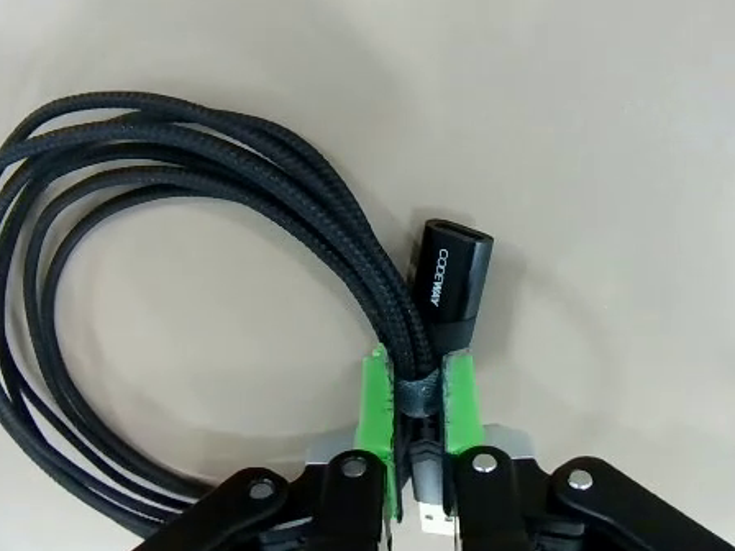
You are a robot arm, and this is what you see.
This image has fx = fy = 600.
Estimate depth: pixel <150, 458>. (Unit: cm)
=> About 19.9 cm from the camera.
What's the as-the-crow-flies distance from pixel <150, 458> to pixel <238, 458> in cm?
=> It's about 3.6 cm.
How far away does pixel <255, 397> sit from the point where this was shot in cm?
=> Somewhere near 18.0 cm.
